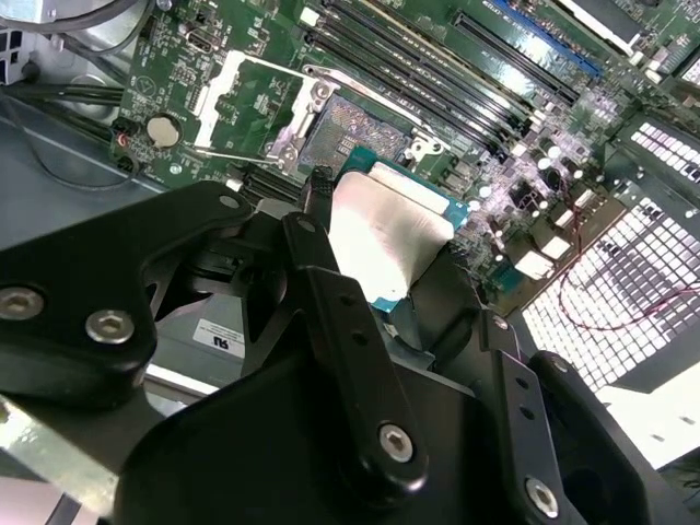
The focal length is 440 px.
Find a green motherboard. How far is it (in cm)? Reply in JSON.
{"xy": [499, 98], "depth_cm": 26.4}
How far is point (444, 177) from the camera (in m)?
0.295
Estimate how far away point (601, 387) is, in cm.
22.6
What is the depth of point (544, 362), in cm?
11.0
